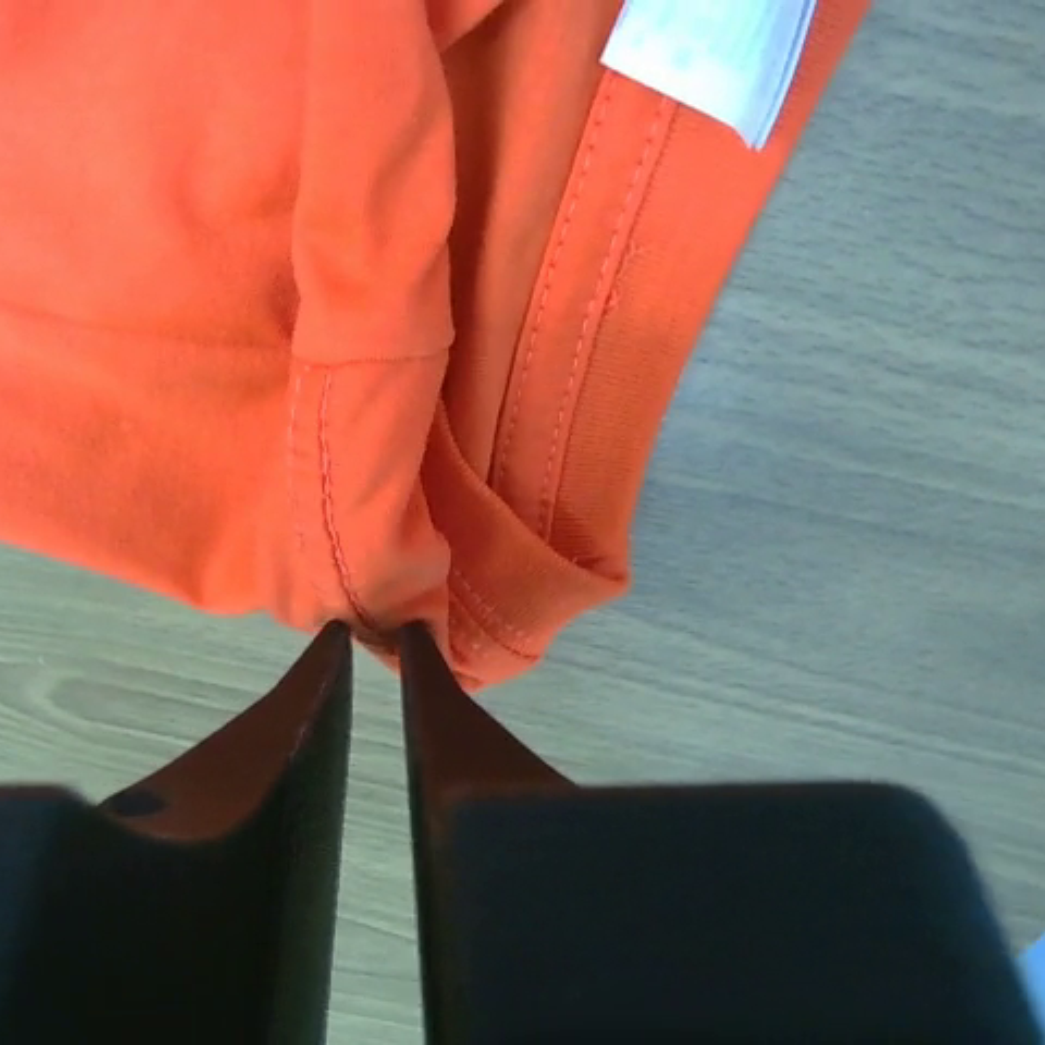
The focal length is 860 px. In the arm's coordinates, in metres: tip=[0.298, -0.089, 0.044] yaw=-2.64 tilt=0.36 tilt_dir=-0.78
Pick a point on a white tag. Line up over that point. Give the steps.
White tag: pixel (721, 55)
Going straight down, the gripper lands at: (376, 634)
Gap right in the image ~ 0.047 m
Gap up in the image ~ 0.088 m
Image right, in the arm's axes = (cos(yaw), sin(yaw)) = (cos(-2.64), sin(-2.64)) = (-0.877, -0.481)
Image up, in the arm's axes = (-sin(yaw), cos(yaw)) = (0.481, -0.877)
Move = gap right * image right + gap up * image up = 0.047 * (-0.877, -0.481) + 0.088 * (0.481, -0.877) = (0.001, -0.100) m
New position = tip + move = (0.298, -0.089) + (0.001, -0.100) = (0.299, -0.189) m
Distance to move = sqrt(0.001**2 + (-0.100)**2) = 0.100 m
Already lined up (within 0.02 m)? 0.100 >= 0.02, so no
